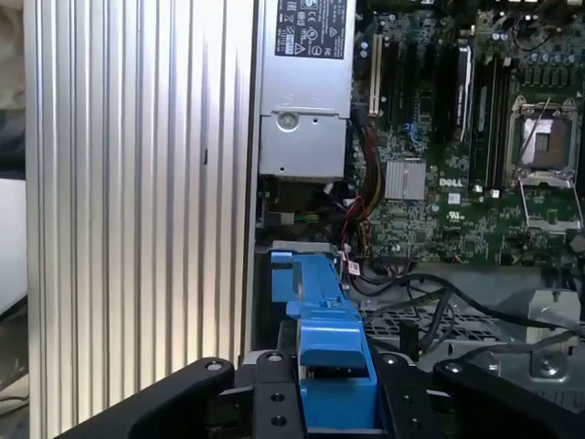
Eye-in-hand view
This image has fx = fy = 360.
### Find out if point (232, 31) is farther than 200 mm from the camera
yep

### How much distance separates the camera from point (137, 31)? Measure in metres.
0.429 m

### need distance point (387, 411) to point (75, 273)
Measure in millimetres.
473 mm

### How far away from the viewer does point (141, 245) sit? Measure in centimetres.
44.5 cm

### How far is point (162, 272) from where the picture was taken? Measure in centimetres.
44.6 cm

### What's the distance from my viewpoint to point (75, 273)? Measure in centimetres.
45.7 cm

